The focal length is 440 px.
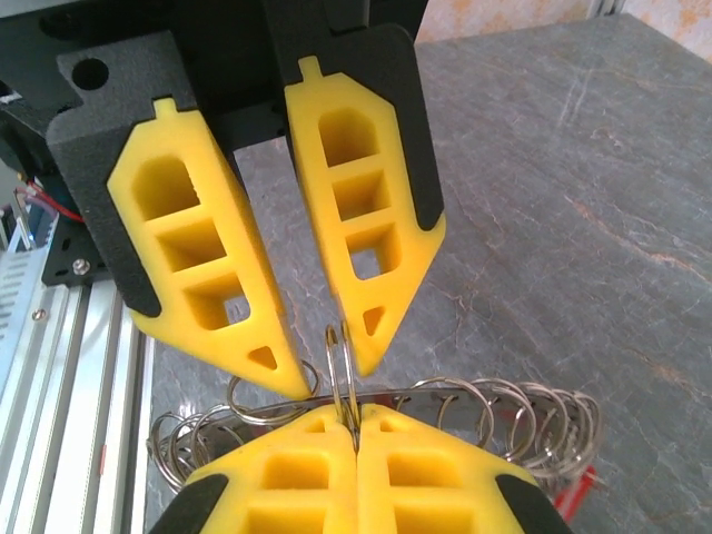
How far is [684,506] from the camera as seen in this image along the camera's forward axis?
0.829 ft

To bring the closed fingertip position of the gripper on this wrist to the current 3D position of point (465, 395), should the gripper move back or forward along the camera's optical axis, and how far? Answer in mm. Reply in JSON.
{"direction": "forward", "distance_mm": 57}

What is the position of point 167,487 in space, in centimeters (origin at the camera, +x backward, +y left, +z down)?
(-27.1, 12.1, 14.1)

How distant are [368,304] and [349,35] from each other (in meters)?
0.05

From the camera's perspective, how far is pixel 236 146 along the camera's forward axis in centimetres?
13.1

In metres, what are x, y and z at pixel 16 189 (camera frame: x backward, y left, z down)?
(-0.421, 0.337, -0.072)

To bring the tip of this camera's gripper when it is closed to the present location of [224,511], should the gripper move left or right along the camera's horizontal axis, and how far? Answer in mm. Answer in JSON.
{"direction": "left", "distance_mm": 18}

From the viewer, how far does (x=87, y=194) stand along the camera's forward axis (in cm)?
8.0

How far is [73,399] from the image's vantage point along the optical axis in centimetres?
31.2

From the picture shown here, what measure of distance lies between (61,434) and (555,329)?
14.25 inches

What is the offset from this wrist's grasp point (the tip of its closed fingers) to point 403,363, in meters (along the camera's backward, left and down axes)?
(-0.225, -0.031, 0.038)

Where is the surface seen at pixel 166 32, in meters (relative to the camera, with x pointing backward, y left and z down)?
(-0.080, 0.036, -0.043)

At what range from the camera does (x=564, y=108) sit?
520mm

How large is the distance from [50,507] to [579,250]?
43.1 cm

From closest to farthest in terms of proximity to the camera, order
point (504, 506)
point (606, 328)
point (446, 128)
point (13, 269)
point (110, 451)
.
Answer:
point (504, 506) < point (110, 451) < point (606, 328) < point (13, 269) < point (446, 128)

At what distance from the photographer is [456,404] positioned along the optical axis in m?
0.15

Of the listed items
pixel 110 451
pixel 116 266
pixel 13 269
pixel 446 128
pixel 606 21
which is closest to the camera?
pixel 116 266

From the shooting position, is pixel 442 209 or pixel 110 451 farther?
pixel 110 451

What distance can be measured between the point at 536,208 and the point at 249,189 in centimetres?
28.5

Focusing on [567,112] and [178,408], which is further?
[567,112]

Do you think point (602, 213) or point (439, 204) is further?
point (602, 213)

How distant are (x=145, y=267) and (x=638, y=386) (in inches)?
12.98

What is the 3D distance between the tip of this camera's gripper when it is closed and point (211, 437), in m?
0.07

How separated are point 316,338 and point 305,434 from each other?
0.856 ft

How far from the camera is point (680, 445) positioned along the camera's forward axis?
0.27 meters

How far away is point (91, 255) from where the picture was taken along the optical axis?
0.39 meters

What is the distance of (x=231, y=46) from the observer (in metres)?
0.10
